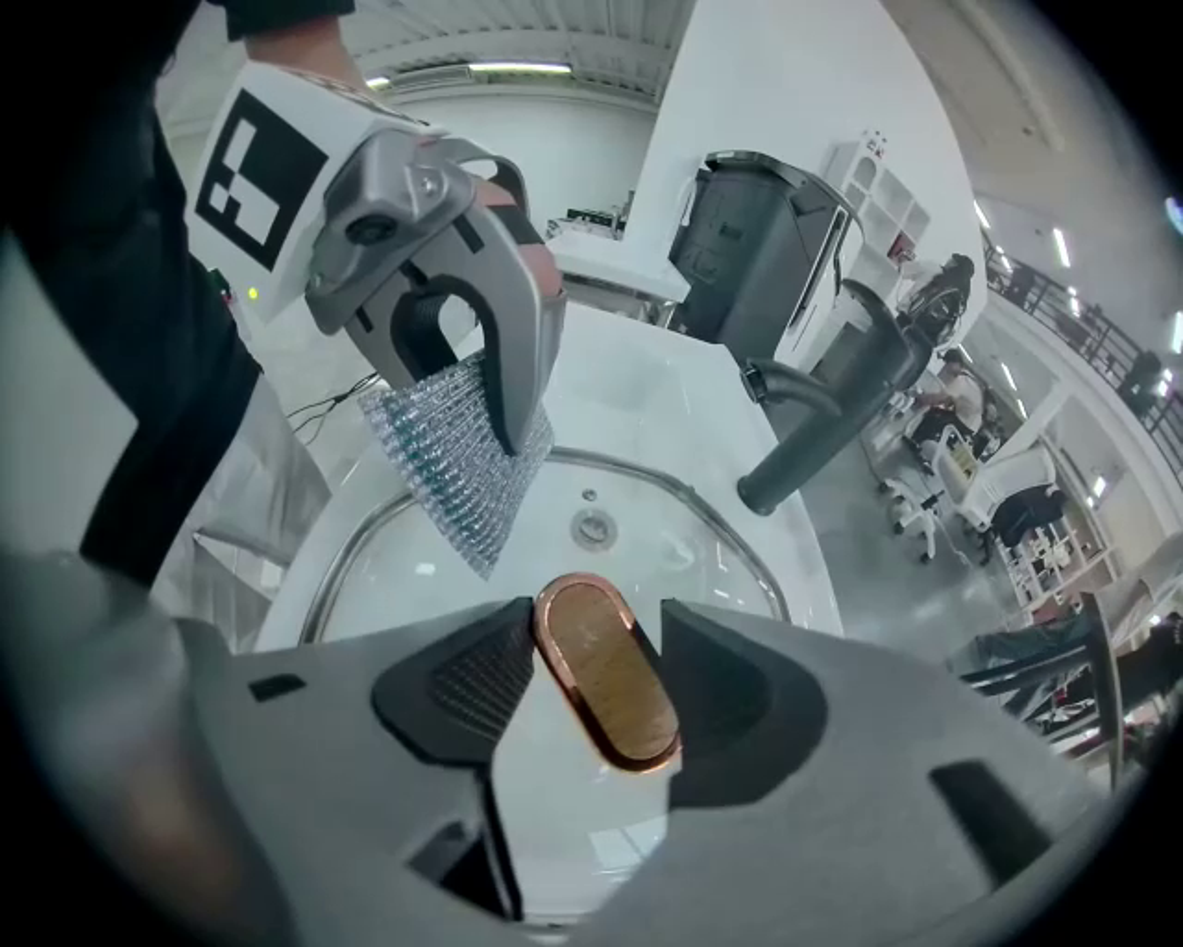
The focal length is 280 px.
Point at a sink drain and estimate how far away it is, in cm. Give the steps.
Pixel: (594, 528)
Edge pixels: (577, 513), (609, 544)
Size in pixels = √((609 - 577)² + (544 - 513)²) = 45 px
True size ≈ 3.2 cm
Distance = focal length × true size / size in pixels = 280 × 3.2 / 45 = 19.9 cm
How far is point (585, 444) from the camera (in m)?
0.247
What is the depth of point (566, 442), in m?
0.244
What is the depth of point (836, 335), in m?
1.696
